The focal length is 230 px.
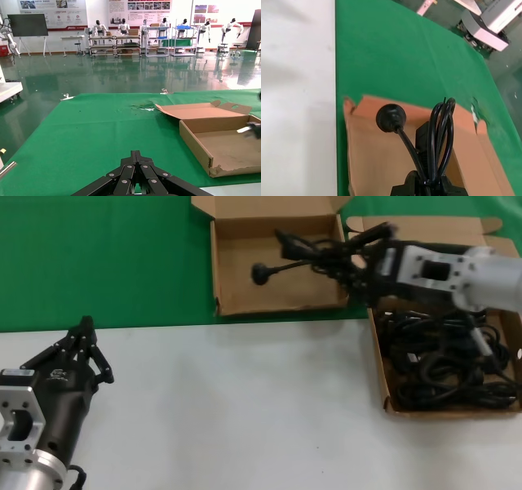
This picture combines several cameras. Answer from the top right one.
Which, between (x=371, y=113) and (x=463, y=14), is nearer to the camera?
(x=371, y=113)

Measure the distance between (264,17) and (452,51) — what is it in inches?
22.64

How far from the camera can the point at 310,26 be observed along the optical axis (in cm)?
48.7

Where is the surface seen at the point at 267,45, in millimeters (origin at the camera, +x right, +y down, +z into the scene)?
(-206, -88, 404)

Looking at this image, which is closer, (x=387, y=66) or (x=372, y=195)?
(x=372, y=195)

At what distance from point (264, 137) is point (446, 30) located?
76.3 cm

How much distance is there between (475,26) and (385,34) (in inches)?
95.79

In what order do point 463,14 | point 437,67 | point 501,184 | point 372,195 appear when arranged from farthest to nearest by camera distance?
point 463,14, point 437,67, point 501,184, point 372,195

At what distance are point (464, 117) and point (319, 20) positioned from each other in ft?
1.28

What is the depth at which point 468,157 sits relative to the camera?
1.532 ft

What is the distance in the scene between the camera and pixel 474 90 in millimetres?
709

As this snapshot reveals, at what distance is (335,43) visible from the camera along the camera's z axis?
1.638 ft

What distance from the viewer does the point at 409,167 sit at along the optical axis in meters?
0.40

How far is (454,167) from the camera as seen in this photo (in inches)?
15.84

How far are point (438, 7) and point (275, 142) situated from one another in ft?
10.66

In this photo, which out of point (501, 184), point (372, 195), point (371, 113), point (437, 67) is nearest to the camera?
point (372, 195)

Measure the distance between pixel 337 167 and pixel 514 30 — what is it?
18.183 ft

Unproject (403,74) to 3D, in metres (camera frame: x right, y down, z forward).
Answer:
(0.031, -0.056, 0.558)

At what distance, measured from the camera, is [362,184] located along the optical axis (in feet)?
1.11

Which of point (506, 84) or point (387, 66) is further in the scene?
point (506, 84)

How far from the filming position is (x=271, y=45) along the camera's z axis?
40.9 centimetres

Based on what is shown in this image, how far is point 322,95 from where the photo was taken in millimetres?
404

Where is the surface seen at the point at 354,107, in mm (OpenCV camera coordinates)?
(-59, 16, 382)
